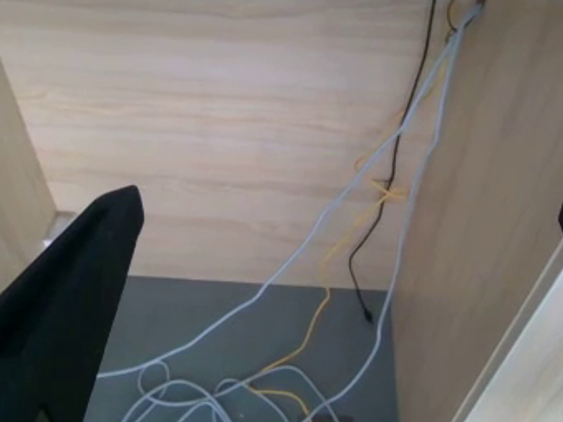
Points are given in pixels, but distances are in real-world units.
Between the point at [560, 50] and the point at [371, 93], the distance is 29.0 cm.
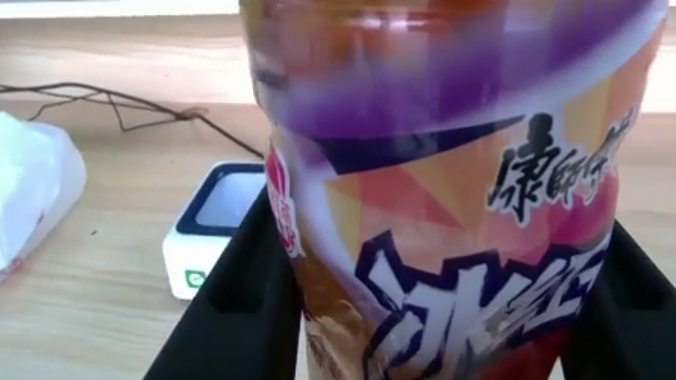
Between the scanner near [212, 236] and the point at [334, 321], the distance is 30.6 cm.
